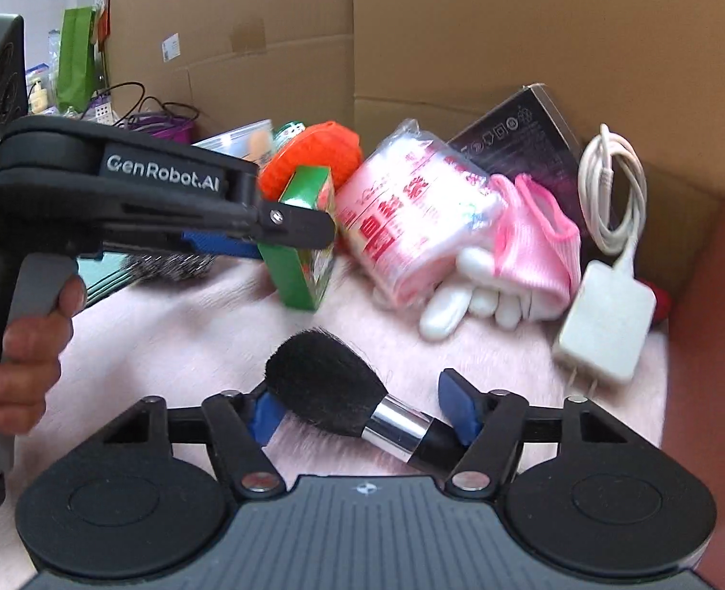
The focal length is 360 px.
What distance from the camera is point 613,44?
0.139 m

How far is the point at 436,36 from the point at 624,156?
0.536 ft

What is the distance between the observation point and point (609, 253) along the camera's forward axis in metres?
0.170

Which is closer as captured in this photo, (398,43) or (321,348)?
(321,348)

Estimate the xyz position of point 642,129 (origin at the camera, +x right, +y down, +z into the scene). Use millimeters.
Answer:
(177, -106, 157)

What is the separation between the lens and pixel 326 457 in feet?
0.411

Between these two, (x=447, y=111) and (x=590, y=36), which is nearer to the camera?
(x=590, y=36)

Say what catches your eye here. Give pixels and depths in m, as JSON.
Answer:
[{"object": "pink mat", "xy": [204, 335], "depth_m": 0.194}, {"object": "makeup brush", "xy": [343, 398], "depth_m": 0.114}]

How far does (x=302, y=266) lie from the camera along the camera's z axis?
181 millimetres

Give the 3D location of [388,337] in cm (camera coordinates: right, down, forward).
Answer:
(1.4, 2.2, 18.8)

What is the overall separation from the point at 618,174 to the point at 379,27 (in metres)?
0.217

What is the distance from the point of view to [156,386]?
0.165 meters

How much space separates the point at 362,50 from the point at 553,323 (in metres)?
0.265

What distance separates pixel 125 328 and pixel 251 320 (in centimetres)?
9.1

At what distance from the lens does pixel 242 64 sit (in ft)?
1.178

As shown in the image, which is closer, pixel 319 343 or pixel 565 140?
pixel 319 343

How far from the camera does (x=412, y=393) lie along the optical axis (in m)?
0.159

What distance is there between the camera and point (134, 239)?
0.496 feet
